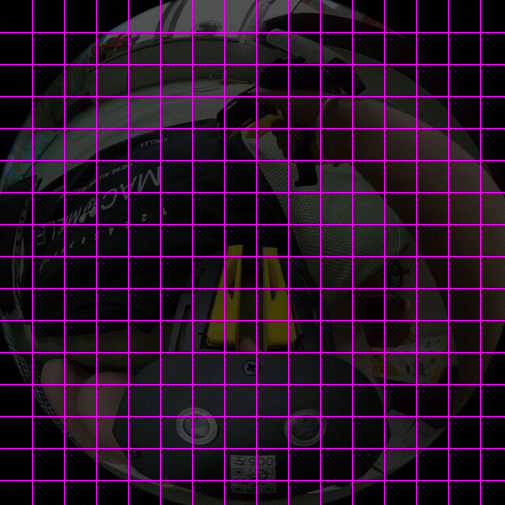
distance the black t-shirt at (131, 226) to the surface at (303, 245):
25 centimeters
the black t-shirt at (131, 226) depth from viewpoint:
15 centimeters
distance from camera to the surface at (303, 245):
22 centimeters
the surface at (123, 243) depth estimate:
14 centimeters
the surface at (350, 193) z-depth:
32 centimeters
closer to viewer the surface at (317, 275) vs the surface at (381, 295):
The surface at (317, 275)
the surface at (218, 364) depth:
5 centimeters
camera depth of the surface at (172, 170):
19 centimeters
